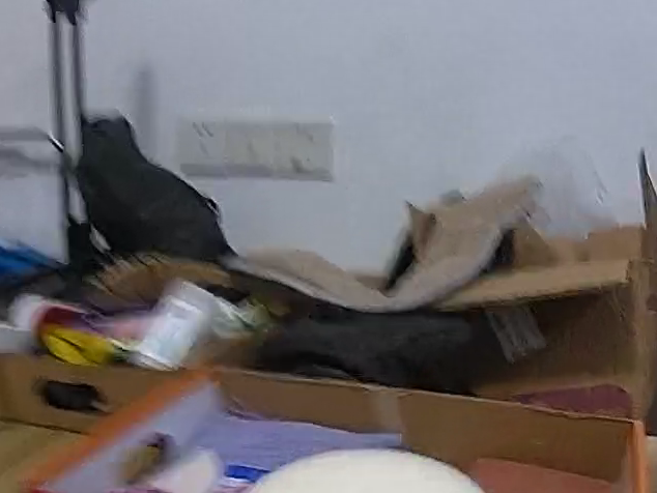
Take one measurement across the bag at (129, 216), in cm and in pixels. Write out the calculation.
Physical span ≈ 13.2 cm
Edges: (104, 243), (171, 173)
Apparent span = √((171 − 104)² + (243 − 173)²) = 97 px
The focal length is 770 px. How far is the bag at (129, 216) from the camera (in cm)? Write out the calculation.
Distance from the camera = focal length × physical span ÷ apparent span = 770 × 13.2 ÷ 97 = 104.8 cm
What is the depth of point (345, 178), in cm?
113.2
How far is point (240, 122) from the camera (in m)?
1.150
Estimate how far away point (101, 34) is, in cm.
116.5
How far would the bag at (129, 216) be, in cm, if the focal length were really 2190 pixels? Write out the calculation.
Distance from the camera = focal length × physical span ÷ apparent span = 2190 × 13.2 ÷ 97 = 298.0 cm
